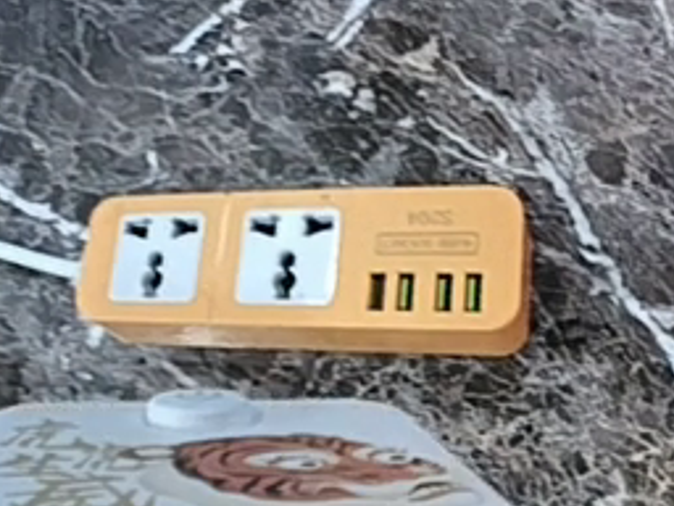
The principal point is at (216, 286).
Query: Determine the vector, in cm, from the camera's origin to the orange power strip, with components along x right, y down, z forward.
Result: [3.2, -0.6, 29.7]
